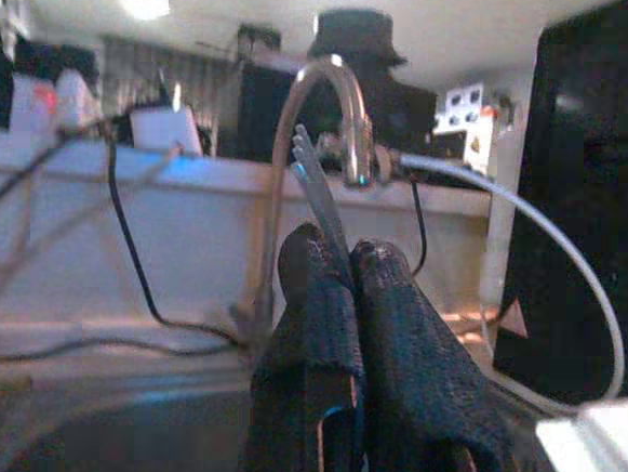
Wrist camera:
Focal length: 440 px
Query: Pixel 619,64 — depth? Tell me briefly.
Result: Somewhere near 427 mm.
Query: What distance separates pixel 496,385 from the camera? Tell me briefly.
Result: Roughly 534 mm.
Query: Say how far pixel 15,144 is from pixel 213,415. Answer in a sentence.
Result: That's roughly 322 mm.
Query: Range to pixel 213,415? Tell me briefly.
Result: Depth: 440 mm.
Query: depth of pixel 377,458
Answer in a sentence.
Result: It's 61 mm away.
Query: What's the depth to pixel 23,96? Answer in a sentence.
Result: I'd estimate 438 mm.
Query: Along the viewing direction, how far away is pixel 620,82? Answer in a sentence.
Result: Its depth is about 425 mm.
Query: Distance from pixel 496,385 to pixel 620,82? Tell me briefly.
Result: About 360 mm, straight-line.
